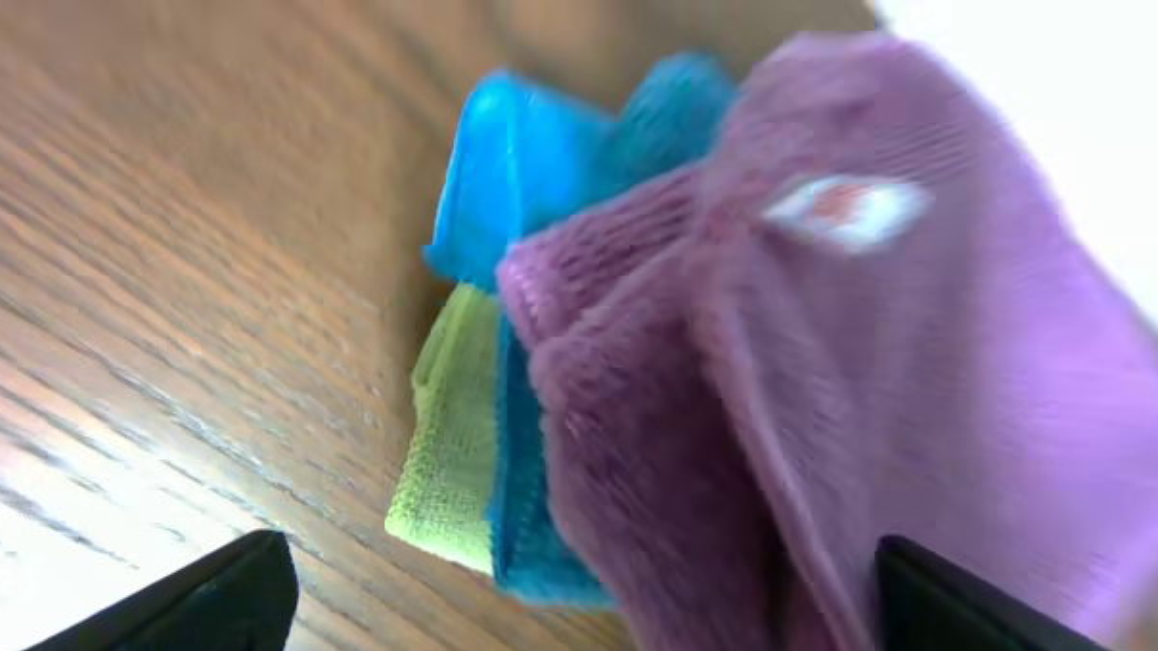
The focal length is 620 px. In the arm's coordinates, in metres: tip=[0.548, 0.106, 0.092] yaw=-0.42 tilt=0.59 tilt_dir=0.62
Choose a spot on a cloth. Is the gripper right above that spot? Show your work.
Cloth: pixel (443, 494)
Where the gripper would land: (506, 510)
Gap right in the image ≈ -0.010 m
Gap up in the image ≈ -0.001 m
Image right, in the arm's axes = (cos(yaw), sin(yaw)) = (cos(-0.42), sin(-0.42)) = (0.913, -0.408)
Image up, in the arm's axes = (-sin(yaw), cos(yaw)) = (0.408, 0.913)
Move = gap right * image right + gap up * image up = -0.010 * (0.913, -0.408) + (-0.001) * (0.408, 0.913) = (-0.010, 0.003) m
Goal = tip + move = (0.548, 0.106) + (-0.010, 0.003) = (0.538, 0.109) m
Distance to move = sqrt((-0.010)^2 + 0.003^2) = 0.010 m
Lined up (within 0.02 m)? 0.010 < 0.02, so yes
